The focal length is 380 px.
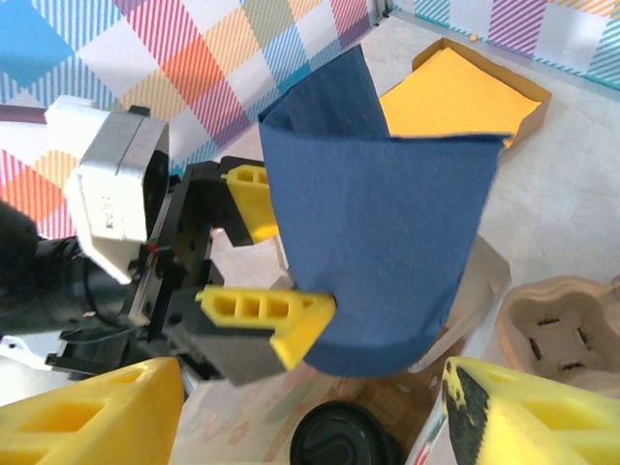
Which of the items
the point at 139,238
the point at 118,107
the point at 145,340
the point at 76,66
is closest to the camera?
the point at 139,238

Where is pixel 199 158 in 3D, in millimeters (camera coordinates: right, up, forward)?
(-218, 155, 780)

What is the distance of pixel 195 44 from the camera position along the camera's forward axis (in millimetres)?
635

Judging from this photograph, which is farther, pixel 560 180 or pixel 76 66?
pixel 76 66

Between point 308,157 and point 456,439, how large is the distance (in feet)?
0.29

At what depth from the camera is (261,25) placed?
2.259ft

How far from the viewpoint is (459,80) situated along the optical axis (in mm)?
586

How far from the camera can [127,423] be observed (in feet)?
0.22

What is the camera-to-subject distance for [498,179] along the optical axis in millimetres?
527

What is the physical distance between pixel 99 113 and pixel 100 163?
0.116 ft

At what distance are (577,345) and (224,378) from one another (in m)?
0.35

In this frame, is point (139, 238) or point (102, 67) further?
point (102, 67)

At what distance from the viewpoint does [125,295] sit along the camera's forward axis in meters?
0.20

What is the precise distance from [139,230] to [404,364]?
0.16 meters

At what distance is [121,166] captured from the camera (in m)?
0.14

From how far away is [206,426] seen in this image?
0.26m

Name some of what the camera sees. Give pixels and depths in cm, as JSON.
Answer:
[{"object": "moulded cup carrier", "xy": [557, 335], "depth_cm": 37.9}]

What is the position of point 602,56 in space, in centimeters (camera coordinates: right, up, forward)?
(43.0, 25.7, 54.7)
